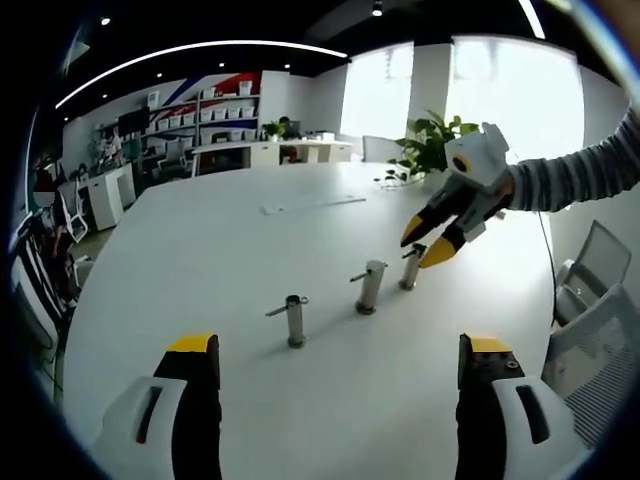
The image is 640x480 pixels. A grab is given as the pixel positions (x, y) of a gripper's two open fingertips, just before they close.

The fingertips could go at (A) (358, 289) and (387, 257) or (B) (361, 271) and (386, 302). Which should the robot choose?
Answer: B

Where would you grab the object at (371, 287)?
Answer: [[354, 273], [378, 304]]

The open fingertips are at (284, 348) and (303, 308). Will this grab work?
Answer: Yes

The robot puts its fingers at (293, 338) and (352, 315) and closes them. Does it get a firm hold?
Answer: No

